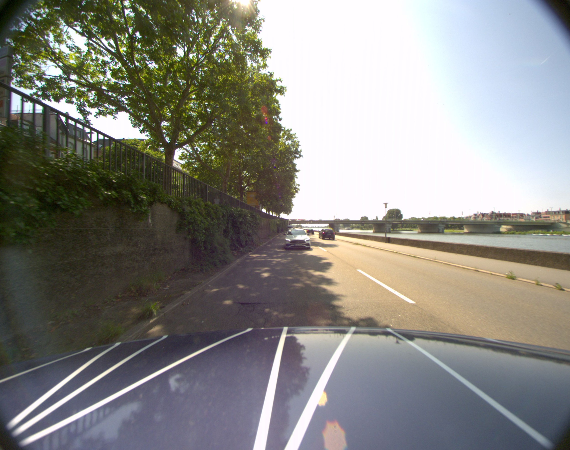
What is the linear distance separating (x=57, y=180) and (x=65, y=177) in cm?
9

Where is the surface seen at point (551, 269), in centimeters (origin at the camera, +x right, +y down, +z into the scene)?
(977, 156, 736)

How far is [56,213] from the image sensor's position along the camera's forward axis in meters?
2.69

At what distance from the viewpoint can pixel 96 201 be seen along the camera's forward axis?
327 cm

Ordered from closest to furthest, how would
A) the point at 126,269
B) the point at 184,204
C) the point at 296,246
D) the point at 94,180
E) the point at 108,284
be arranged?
1. the point at 94,180
2. the point at 108,284
3. the point at 126,269
4. the point at 184,204
5. the point at 296,246

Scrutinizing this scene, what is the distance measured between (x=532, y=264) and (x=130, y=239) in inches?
541

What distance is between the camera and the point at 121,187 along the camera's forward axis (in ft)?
12.2

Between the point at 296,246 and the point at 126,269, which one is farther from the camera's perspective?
the point at 296,246

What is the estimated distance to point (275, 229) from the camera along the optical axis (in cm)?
4300

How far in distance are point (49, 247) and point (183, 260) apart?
376 centimetres

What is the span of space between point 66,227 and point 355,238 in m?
28.6

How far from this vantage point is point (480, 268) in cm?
844

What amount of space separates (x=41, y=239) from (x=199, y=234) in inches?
180

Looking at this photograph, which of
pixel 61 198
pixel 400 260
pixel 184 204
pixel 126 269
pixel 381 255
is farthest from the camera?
pixel 381 255

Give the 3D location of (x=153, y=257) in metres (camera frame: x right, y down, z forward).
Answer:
(-3.42, 0.78, 5.15)

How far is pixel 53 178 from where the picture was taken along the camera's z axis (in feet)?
7.70

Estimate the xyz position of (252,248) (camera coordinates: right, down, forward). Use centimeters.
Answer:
(-234, 149, 1387)

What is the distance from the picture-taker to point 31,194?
92.0 inches

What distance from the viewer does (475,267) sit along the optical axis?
28.3 feet

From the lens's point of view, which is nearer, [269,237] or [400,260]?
[400,260]

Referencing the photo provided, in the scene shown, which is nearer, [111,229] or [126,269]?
[111,229]

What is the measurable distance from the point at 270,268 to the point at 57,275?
5844 mm

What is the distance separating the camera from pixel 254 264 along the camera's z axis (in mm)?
9076
